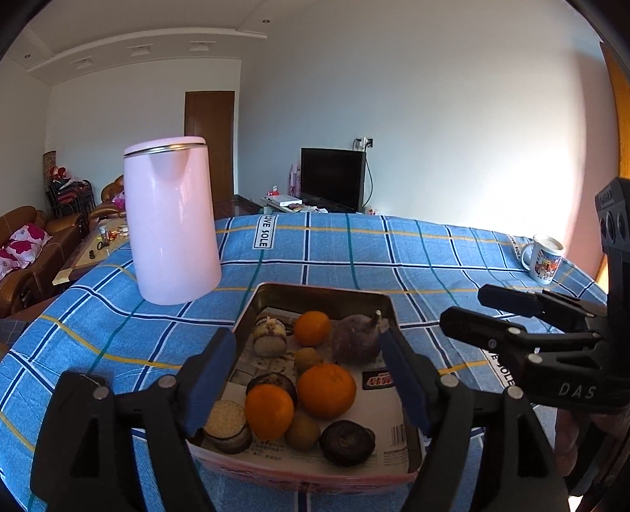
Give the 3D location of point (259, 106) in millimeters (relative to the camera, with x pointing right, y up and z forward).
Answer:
(-792, 2198, 3082)

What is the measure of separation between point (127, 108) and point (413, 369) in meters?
4.518

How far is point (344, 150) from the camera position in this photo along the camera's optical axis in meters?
1.690

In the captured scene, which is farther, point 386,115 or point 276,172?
point 276,172

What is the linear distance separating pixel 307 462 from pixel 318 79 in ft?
8.578

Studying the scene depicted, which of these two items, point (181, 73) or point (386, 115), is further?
point (181, 73)

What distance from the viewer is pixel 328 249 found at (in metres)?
0.441

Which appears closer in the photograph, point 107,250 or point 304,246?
point 304,246

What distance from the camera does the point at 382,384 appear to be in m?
0.199

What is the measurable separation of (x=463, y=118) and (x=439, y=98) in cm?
20.7

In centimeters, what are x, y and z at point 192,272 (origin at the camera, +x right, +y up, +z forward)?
(-16.3, -2.0, 30.3)

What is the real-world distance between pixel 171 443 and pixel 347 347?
18.0 cm

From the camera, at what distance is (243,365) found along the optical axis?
0.702 ft

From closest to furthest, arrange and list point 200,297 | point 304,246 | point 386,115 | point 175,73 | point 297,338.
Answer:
point 297,338, point 200,297, point 304,246, point 386,115, point 175,73

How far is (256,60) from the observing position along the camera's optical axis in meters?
2.888

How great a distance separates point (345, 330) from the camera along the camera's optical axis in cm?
21.4

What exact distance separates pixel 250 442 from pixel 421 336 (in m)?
0.220

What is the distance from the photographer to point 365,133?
1711 millimetres

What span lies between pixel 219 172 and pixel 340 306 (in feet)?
14.546

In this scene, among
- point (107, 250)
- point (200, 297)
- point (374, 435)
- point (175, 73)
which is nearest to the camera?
point (374, 435)

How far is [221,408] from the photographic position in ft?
0.460

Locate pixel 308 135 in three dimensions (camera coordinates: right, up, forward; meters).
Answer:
(-0.057, 1.216, 2.300)

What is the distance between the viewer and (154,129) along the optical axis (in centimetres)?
297.5
